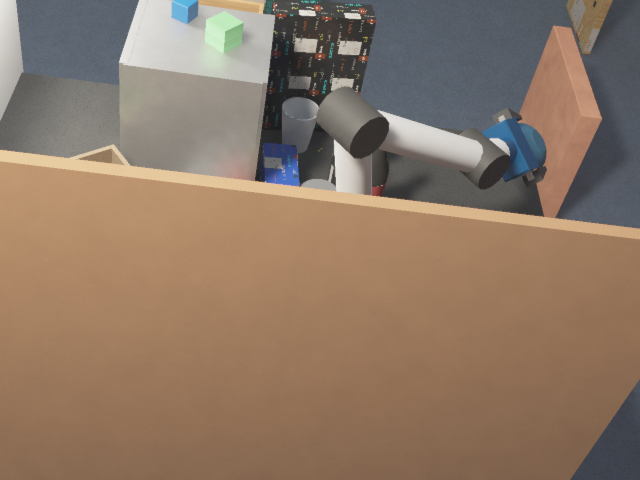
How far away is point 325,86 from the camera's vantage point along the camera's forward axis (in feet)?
5.889

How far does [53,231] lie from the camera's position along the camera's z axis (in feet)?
3.698

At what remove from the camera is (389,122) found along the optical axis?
4.168 ft

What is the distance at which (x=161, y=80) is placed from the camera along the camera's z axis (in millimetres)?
1434

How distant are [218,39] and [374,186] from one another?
38.3 cm

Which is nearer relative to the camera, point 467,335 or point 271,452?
point 467,335

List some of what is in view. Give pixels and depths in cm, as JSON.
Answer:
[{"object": "cup", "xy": [298, 122], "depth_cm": 174.9}, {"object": "box", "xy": [316, 52], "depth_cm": 173.3}]

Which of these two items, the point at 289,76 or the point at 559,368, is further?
the point at 289,76

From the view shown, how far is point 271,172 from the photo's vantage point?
165.1 cm

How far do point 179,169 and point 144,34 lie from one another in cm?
24.1

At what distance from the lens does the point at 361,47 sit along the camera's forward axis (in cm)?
173.8

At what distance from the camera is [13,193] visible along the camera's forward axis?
1.082 meters

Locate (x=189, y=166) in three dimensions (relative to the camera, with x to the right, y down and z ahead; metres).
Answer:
(-0.231, -0.130, 1.563)

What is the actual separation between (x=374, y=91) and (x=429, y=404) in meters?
2.396

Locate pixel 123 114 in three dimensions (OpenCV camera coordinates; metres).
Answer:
(-0.332, -0.212, 1.490)

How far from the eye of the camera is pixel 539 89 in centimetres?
328.0

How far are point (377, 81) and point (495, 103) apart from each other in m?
0.503

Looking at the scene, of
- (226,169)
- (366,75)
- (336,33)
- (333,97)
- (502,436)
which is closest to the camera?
(333,97)
